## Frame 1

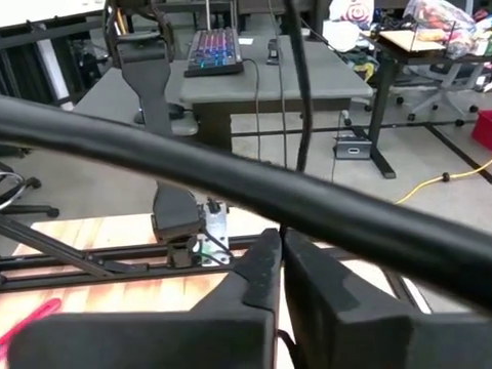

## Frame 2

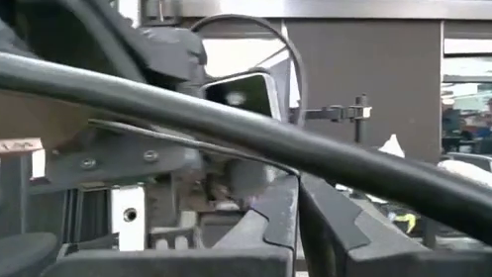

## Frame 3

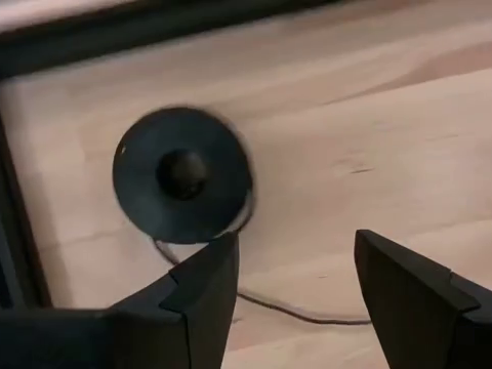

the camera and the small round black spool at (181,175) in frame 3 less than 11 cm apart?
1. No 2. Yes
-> 1.
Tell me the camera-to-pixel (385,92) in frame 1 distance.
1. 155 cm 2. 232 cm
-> 2.
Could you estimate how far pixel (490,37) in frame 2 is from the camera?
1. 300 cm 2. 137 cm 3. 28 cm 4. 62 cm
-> 1.
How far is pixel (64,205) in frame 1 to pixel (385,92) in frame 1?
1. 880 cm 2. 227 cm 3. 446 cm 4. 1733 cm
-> 2.
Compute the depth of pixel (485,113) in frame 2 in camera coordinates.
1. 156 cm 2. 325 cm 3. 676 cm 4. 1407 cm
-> 2.
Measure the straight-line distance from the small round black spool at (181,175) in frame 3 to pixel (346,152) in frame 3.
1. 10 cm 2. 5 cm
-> 1.
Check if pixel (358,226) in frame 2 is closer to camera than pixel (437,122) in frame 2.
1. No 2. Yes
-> 2.
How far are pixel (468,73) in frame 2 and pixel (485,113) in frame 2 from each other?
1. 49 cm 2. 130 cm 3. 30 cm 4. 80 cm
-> 1.
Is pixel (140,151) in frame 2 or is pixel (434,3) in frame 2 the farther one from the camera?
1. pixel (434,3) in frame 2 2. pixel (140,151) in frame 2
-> 1.
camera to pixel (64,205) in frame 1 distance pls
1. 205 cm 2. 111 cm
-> 1.
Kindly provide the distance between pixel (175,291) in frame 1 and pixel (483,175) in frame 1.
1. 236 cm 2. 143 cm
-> 1.
